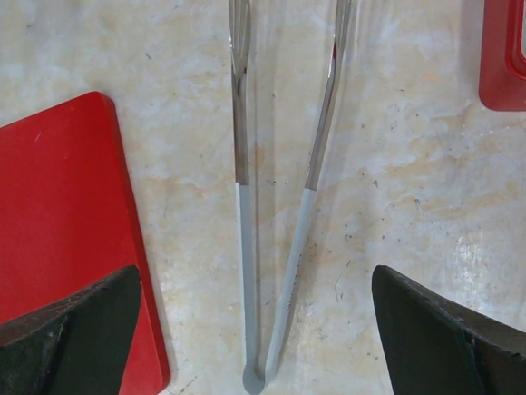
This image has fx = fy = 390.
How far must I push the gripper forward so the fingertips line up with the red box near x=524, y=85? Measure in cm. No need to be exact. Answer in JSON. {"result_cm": 11}
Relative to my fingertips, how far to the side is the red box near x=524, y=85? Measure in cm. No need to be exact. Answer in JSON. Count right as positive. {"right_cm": 14}
